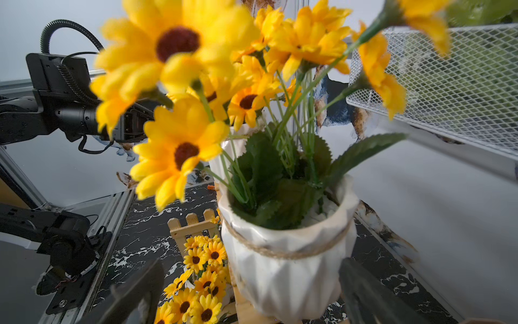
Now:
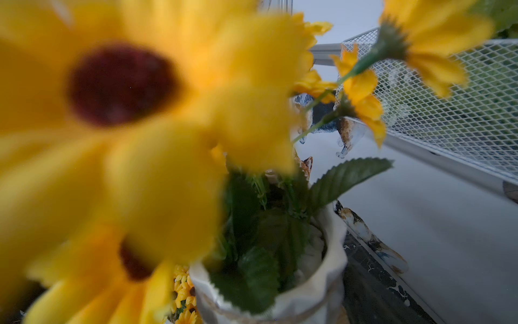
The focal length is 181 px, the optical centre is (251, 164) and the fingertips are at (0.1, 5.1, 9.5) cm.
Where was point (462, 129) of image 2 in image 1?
[465, 110]
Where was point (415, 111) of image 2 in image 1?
[422, 96]
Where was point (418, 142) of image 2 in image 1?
[425, 125]
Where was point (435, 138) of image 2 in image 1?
[440, 120]
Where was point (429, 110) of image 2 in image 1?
[435, 94]
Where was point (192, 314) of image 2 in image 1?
[213, 273]
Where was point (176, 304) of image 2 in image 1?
[198, 267]
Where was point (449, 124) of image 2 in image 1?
[454, 107]
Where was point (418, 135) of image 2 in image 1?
[425, 119]
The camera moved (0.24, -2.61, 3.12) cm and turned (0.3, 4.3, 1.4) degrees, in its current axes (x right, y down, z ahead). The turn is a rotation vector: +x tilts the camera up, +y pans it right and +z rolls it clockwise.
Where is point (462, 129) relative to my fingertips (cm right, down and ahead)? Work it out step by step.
In image 1: (465, 110)
Lens distortion: small
With the camera's turn undone = (465, 110) rotated by (-0.3, -4.3, -1.4) degrees = (434, 111)
Disparity in x = 434 - 462 = -28 px
Pixels from centre = 434 - 251 = 183 px
Depth = (focal length · move right - pixels from centre · move ahead) / disparity = (181 · 0.24 - 183 · 3.12) / (-28) = (43.44 - 570.96) / (-28) = -527.52 / (-28) = 18.8 cm
Right of the camera ≈ 22.0 cm
Down from the camera ≈ -3.4 cm
Offset = (right, down, depth) - fingertips = (22.0, -3.4, 18.8) - (0.1, 5.1, 9.5) = (21.9, -8.5, 9.3) cm
Would closing now pinch that exact spot? no
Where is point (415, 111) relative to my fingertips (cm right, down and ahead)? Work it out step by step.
In image 1: (422, 96)
Lens distortion: small
With the camera's turn undone = (422, 96) rotated by (-0.3, -4.3, -1.4) degrees = (396, 98)
Disparity in x = 396 - 415 = -19 px
Pixels from centre = 396 - 251 = 145 px
Depth = (focal length · move right - pixels from centre · move ahead) / disparity = (181 · 0.24 - 145 · 3.12) / (-19) = (43.44 - 452.4) / (-19) = -408.96 / (-19) = 21.5 cm
Right of the camera ≈ 19.5 cm
Down from the camera ≈ -5.8 cm
Offset = (right, down, depth) - fingertips = (19.5, -5.8, 21.5) - (0.1, 5.1, 9.5) = (19.4, -10.9, 12.0) cm
Would closing now pinch that exact spot? no
